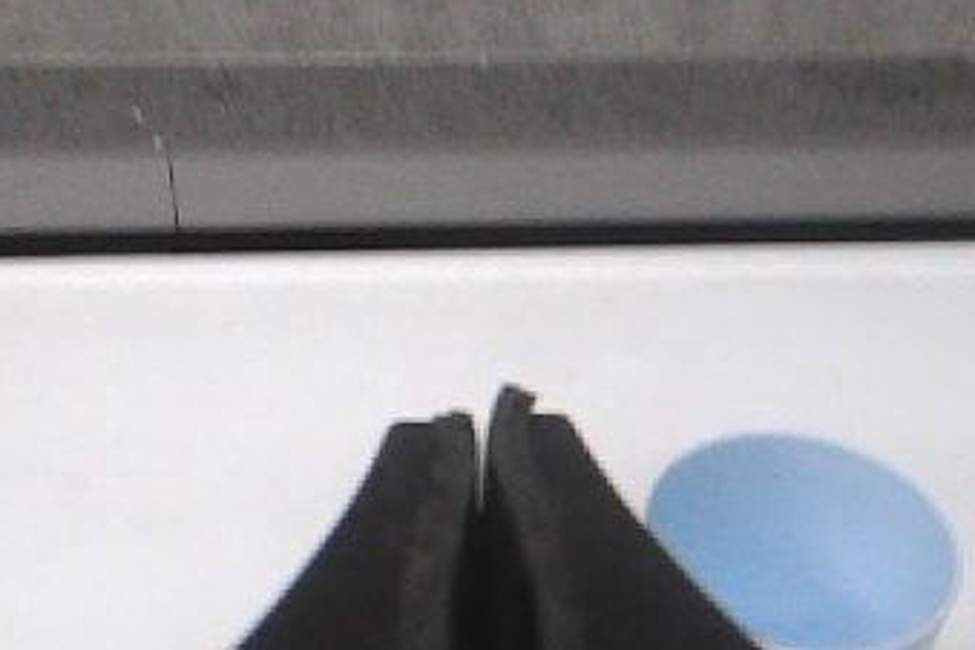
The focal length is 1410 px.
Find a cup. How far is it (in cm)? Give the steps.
Location: (824, 550)
Edges: (695, 449), (931, 642)
Apparent span = sqrt((931 - 695)^2 + (642 - 449)^2) = 305 px
Actual span: about 7.9 cm
Depth = focal length * actual span / apparent span = 1410 * 7.9 / 305 = 36.5 cm
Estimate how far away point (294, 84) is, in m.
0.547
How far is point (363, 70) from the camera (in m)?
0.545
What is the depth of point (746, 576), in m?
0.398
